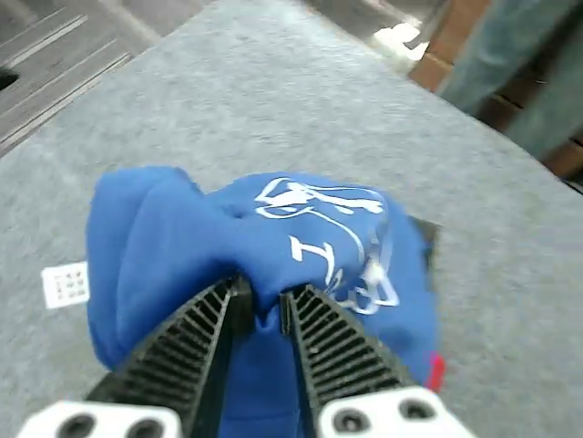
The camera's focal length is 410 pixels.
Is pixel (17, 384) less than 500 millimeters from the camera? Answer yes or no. yes
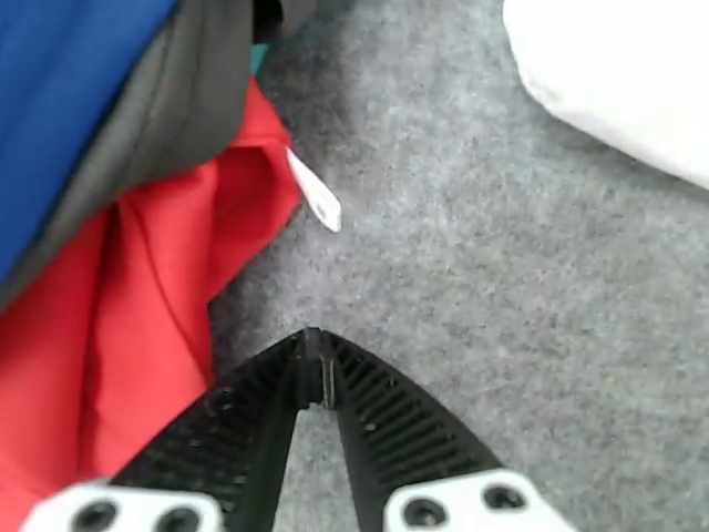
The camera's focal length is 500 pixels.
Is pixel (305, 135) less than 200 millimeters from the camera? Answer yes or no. yes
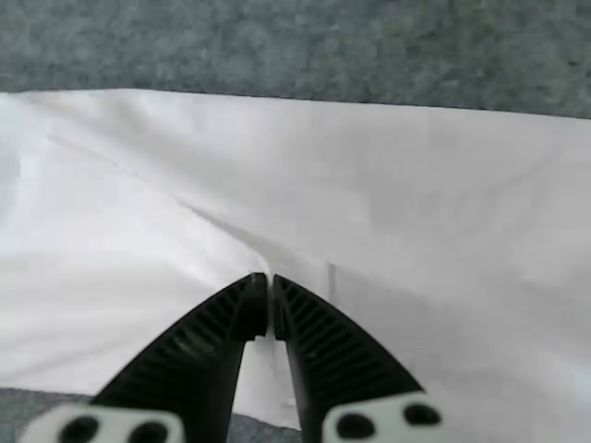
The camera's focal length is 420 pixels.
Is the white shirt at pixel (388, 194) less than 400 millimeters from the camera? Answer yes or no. yes
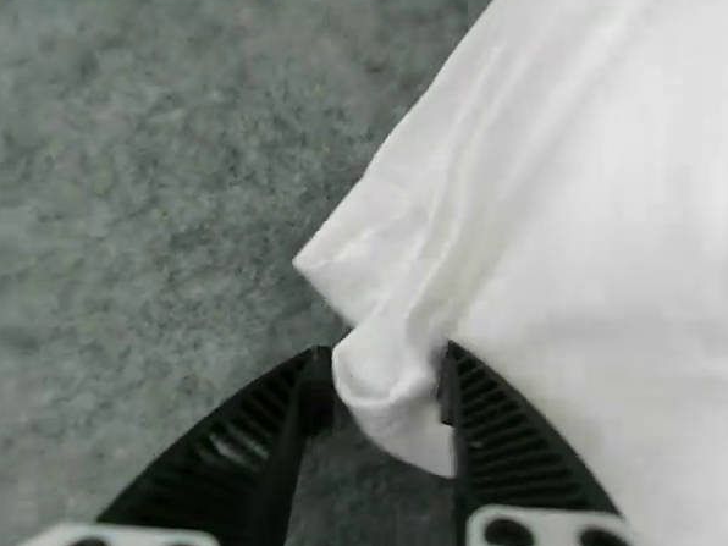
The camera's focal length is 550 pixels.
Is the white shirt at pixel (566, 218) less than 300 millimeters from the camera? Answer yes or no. yes
